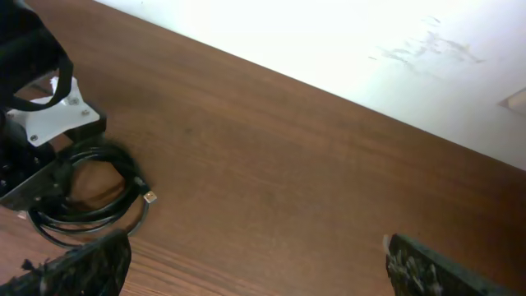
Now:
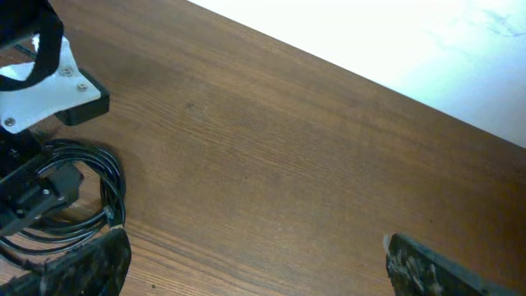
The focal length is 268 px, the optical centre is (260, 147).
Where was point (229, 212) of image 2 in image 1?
[226, 229]
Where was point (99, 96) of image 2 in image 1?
moved
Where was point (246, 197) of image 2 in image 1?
[241, 215]
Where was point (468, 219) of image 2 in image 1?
[455, 232]
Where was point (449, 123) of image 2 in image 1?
[431, 141]
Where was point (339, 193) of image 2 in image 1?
[329, 209]
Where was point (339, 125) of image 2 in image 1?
[328, 145]
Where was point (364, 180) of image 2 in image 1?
[353, 196]
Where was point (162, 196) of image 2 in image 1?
[162, 215]
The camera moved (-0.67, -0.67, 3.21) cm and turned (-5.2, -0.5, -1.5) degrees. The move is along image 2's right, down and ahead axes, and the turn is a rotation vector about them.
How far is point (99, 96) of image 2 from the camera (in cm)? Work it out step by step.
Same point in image 1: it moved, so can't triangulate
Depth ≈ 23.0 cm
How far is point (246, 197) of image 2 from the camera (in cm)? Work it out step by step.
Same point in image 1: (241, 215)
Lens distortion: small
With the camera's turn undone = (241, 215) rotated by (5.2, 0.5, 1.5) degrees = (242, 189)
Disparity in y = 189 − 197 = -8 px, too small to triangulate
Depth ≈ 38.6 cm
